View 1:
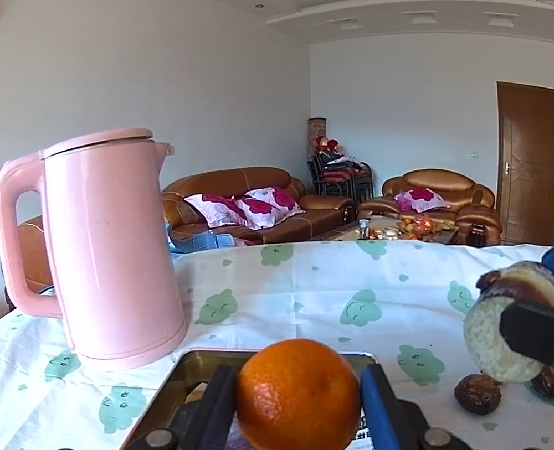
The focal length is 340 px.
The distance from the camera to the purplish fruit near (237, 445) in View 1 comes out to 0.16m.
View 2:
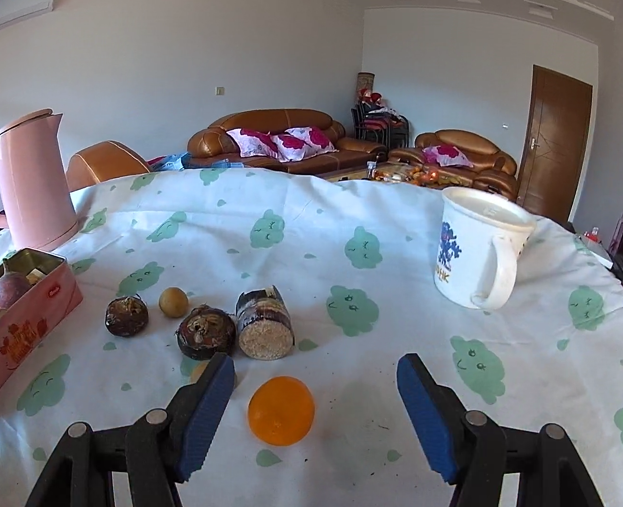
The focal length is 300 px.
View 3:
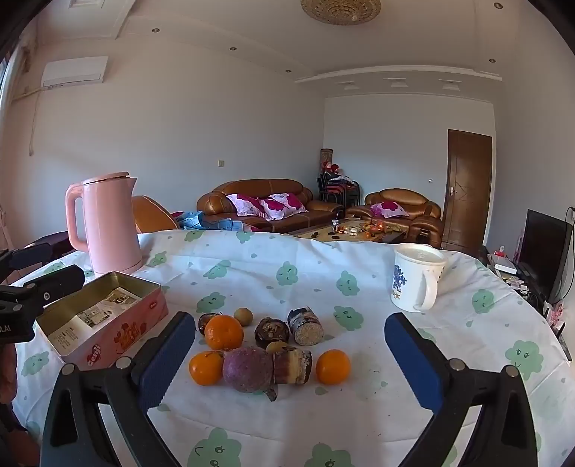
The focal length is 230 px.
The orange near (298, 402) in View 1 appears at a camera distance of 0.09m.
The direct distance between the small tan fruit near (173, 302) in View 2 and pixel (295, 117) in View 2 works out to 3.26m.
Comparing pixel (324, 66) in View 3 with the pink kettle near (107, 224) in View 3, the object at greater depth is pixel (324, 66) in View 3.
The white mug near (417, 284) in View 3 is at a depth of 0.31m.
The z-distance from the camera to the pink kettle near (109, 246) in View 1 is 0.29m.
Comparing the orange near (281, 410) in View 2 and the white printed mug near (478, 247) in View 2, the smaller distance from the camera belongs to the orange.
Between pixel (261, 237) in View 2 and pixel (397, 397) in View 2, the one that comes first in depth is pixel (397, 397) in View 2.
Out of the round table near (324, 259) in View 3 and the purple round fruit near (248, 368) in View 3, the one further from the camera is the round table.
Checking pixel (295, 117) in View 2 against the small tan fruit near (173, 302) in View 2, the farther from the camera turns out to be pixel (295, 117) in View 2.
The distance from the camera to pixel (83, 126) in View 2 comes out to 1.68m.
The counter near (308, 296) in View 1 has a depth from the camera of 0.41m.
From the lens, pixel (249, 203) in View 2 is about 0.39m away.
